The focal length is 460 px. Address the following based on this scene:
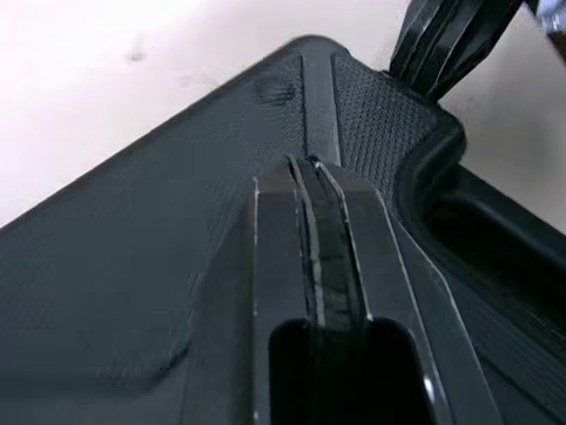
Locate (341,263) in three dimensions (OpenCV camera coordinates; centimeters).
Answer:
(0.8, 0.7, 6.4)

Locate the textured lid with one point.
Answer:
[118, 270]

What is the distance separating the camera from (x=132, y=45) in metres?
0.295

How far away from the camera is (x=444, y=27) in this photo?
0.540 ft

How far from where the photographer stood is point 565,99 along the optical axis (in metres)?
0.270

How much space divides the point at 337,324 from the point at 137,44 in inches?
11.30

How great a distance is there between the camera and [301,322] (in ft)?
0.188

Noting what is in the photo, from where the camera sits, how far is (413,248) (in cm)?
6.6

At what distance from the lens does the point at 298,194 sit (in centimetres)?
7.4

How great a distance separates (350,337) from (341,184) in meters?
0.027

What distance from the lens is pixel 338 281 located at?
0.063 m

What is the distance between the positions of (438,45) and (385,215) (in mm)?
120

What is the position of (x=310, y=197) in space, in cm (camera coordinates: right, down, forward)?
(0.4, -0.2, 7.4)

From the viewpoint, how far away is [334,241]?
0.067 m
